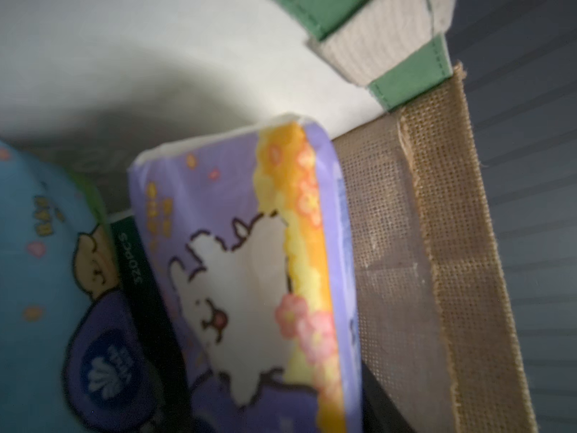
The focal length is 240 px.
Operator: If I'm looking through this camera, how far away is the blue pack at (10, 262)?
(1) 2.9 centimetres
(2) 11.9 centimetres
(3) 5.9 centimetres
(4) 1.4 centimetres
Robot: 3
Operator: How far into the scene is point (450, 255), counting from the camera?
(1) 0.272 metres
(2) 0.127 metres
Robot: 2
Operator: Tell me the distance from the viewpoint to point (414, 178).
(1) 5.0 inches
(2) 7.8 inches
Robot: 1
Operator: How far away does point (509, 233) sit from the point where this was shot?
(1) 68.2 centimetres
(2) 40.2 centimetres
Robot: 2
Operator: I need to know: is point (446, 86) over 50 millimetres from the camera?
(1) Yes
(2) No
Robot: 1
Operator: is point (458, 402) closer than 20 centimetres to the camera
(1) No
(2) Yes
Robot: 2
